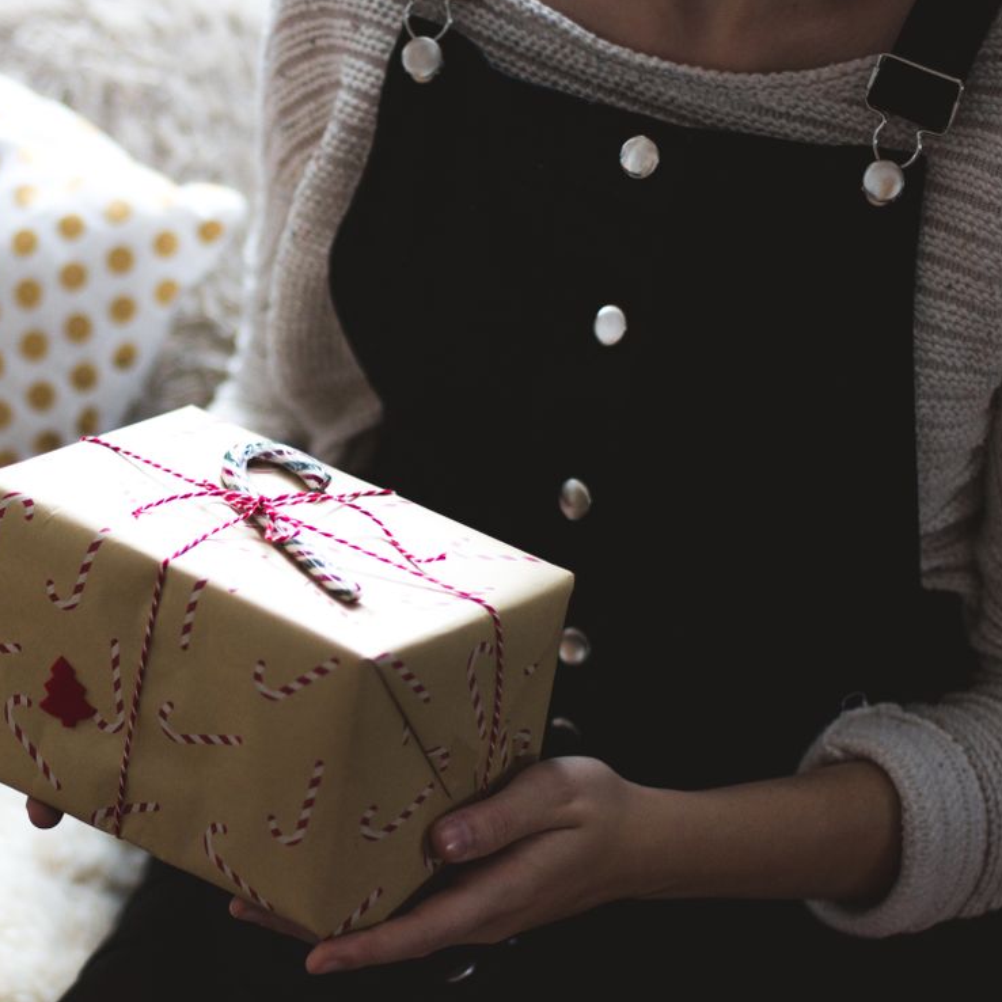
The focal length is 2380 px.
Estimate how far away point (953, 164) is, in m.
1.078
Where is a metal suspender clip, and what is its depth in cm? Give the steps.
Pixel: (906, 106)
Endpoints: (877, 205), (922, 64)
Apparent span = sqrt((922 - 877)^2 + (205 - 64)^2) = 148 px
Actual span ≈ 6.7 cm
Depth = focal length * actual span / apparent span = 2380 * 6.7 / 148 = 107.7 cm
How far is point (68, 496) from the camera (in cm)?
99.2
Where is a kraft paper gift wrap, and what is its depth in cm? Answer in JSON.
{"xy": [246, 664], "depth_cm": 94.7}
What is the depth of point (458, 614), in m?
0.944
